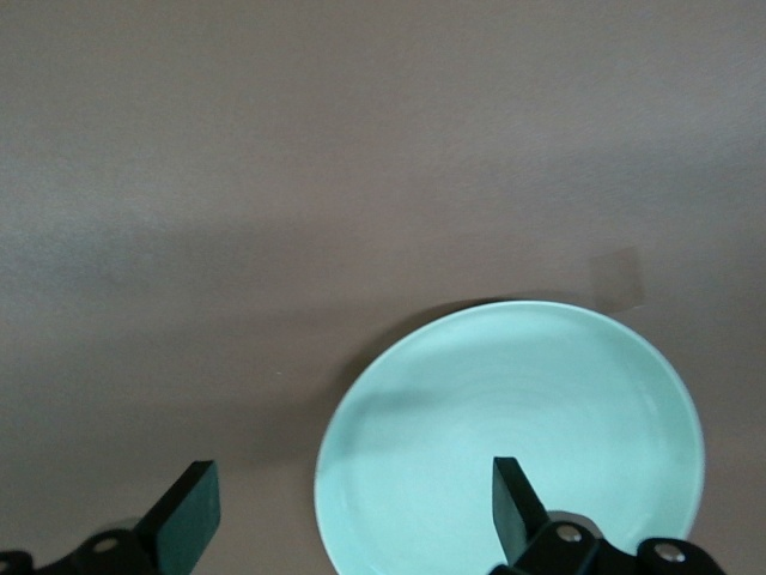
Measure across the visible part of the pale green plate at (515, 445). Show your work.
True span ≈ 18.2 cm
Edge pixels: (316, 463), (695, 409)
Apparent span = √((695 − 316)² + (463 − 409)²) = 383 px
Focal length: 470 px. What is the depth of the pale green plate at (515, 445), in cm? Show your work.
Depth = focal length × true span ÷ apparent span = 470 × 18.2 ÷ 383 = 22.3 cm
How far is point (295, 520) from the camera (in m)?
0.23
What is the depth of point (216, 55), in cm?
19.2
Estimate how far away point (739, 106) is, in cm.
20.5
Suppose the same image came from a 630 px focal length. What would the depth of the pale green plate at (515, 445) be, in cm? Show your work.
Depth = focal length × true span ÷ apparent span = 630 × 18.2 ÷ 383 = 29.9 cm
